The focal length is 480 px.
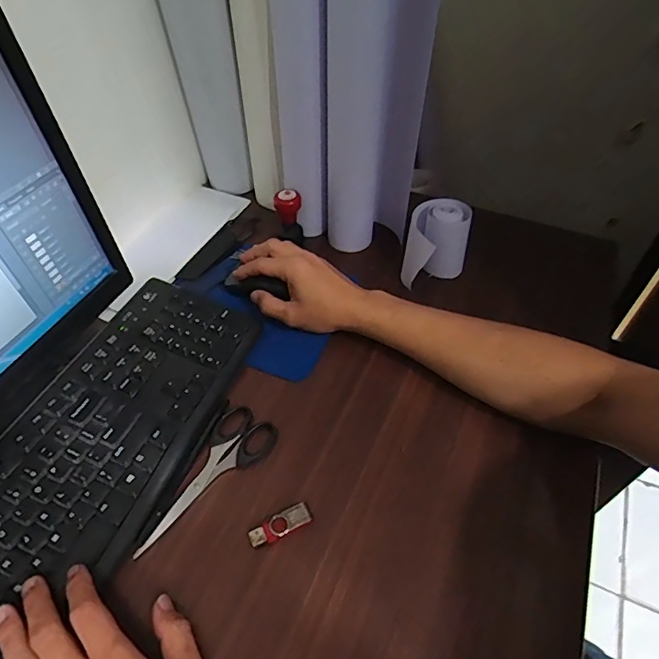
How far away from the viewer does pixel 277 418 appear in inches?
18.56

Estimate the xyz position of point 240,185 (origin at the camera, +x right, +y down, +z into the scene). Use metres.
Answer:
(-0.136, -0.221, 0.726)

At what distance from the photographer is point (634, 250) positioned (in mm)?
1091

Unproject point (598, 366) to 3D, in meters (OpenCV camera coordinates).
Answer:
(0.238, 0.032, 0.420)

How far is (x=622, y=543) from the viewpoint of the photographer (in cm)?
114.1

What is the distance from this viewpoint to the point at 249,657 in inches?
13.55

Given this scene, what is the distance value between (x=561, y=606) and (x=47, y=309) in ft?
1.614

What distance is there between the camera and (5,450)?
16.39 inches

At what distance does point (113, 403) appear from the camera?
17.84 inches

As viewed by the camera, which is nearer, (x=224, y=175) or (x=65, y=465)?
(x=65, y=465)

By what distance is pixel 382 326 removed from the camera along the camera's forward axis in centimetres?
50.4

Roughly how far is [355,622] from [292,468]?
0.135 metres

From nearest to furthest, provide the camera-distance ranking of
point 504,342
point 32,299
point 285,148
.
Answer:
point 32,299
point 504,342
point 285,148

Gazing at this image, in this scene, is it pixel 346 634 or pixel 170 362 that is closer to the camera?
pixel 346 634

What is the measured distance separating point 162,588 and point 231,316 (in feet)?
0.906

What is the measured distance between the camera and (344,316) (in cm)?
51.4

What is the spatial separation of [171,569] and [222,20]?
1.894ft

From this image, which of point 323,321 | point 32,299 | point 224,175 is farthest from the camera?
point 224,175

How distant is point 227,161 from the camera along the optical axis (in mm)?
702

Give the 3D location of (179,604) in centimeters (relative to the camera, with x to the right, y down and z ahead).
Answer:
(-11.5, 21.2, 36.7)

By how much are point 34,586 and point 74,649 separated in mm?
60

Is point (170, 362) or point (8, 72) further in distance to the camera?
point (170, 362)

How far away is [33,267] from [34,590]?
244mm
